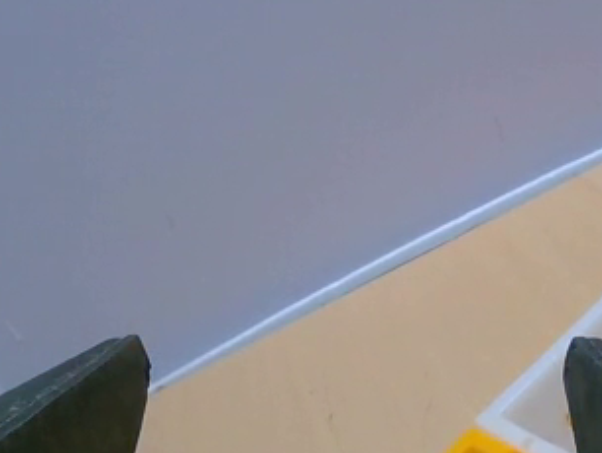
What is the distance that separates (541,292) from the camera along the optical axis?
562 millimetres

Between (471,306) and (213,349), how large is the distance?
0.888 feet

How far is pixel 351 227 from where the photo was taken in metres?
0.716

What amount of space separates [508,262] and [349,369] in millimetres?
156

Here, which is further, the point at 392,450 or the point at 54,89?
the point at 54,89

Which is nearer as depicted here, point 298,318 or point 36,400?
point 36,400

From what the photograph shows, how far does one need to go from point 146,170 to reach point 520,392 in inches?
15.79

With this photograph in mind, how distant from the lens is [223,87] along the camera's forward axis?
25.56 inches

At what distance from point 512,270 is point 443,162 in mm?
141

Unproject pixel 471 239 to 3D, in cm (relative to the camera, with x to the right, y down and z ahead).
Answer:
(15.2, 1.2, 67.5)

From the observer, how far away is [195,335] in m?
0.741

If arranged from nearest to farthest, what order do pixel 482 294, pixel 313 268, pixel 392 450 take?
pixel 392 450 → pixel 482 294 → pixel 313 268

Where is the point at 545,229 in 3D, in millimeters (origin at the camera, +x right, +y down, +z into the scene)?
(206, 2, 632)

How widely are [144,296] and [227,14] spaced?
0.859 ft

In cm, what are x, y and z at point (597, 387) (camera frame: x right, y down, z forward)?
(5.1, 2.8, 12.7)

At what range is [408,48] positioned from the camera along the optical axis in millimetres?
654

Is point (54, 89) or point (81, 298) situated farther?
point (81, 298)

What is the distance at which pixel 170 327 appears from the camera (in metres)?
0.734

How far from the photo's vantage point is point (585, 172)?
681 mm

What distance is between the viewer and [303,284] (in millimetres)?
733

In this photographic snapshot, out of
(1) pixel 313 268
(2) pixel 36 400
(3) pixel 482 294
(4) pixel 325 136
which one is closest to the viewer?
(2) pixel 36 400

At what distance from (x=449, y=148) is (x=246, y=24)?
0.209 meters

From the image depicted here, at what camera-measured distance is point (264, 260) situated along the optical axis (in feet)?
2.359
